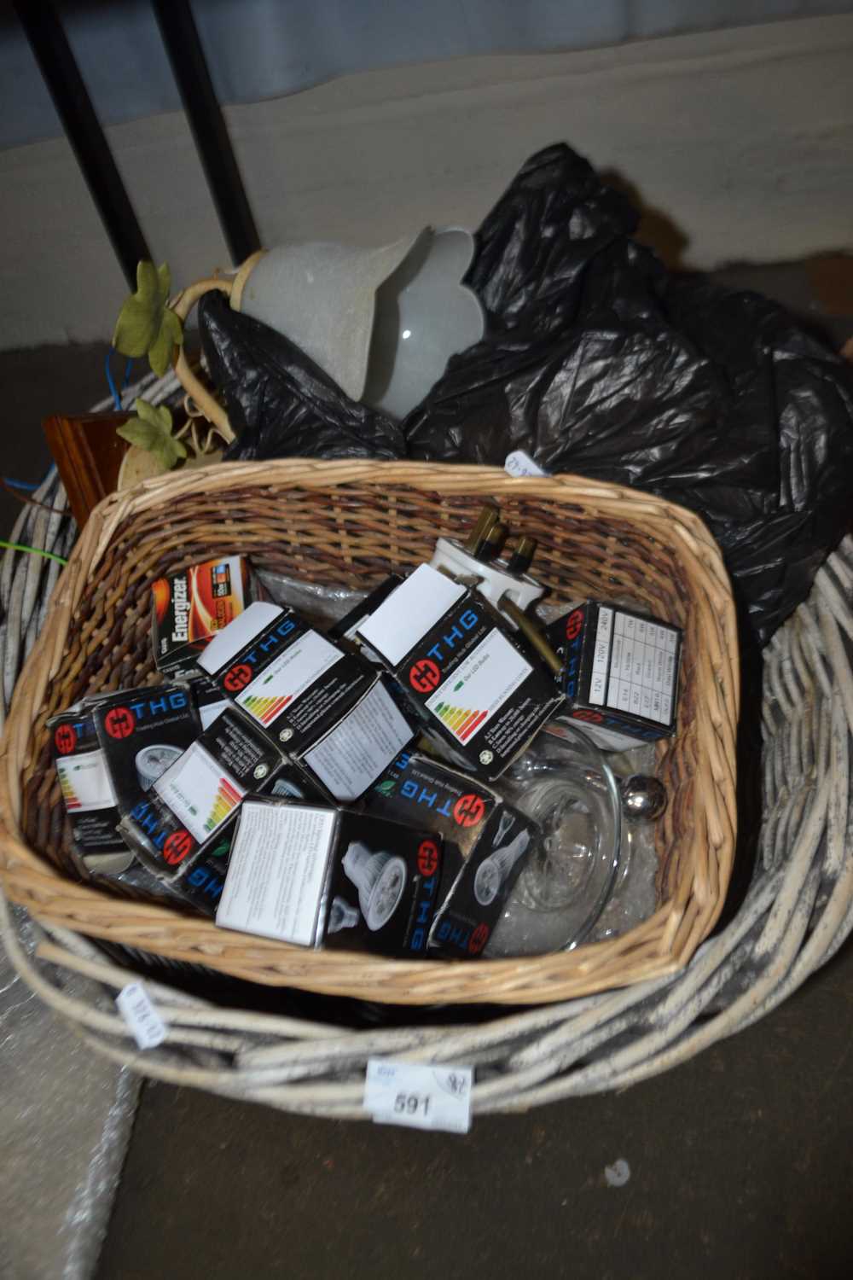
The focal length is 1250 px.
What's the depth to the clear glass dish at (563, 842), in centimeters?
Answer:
about 54.1 cm
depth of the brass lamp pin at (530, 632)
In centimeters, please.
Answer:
about 52.3 cm
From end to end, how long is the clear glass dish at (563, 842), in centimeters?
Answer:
about 10.0 cm
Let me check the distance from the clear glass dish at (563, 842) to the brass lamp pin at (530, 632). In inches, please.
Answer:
about 3.7 in
